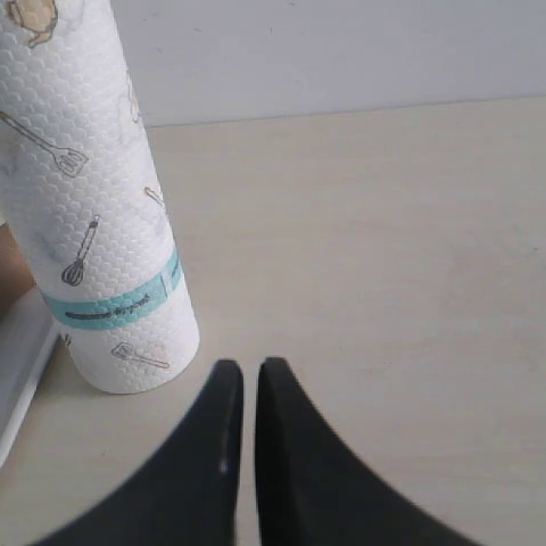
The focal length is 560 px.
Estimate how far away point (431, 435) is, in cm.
30.1
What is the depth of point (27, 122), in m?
0.237
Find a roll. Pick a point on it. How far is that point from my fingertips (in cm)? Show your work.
Where the fingertips would meet: pixel (251, 398), depth ~ 12.0 cm
Roll: pixel (32, 73), depth ~ 22.6 cm
Forward = object depth - fingertip depth = 22.6 - 12.0 = 10.6 cm
Right of the fingertips ~ -8.8 cm
Down from the fingertips ~ -10.2 cm
Total distance = sqrt(forward**2 + right**2 + down**2) = sqrt(10.6**2 + (-8.8)**2 + (-10.2)**2) = 17.1 cm
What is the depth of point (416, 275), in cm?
40.8
